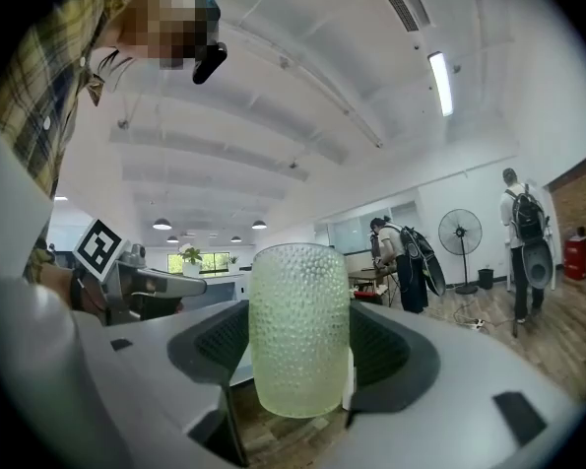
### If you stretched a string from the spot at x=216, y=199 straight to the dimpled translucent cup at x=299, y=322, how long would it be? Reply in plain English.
Roughly 5.46 meters in a straight line.

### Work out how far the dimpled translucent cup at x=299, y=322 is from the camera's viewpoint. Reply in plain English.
Estimated at 0.07 meters.

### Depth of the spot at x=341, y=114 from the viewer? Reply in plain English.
Estimated at 2.29 meters.

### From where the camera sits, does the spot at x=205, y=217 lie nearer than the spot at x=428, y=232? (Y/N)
N

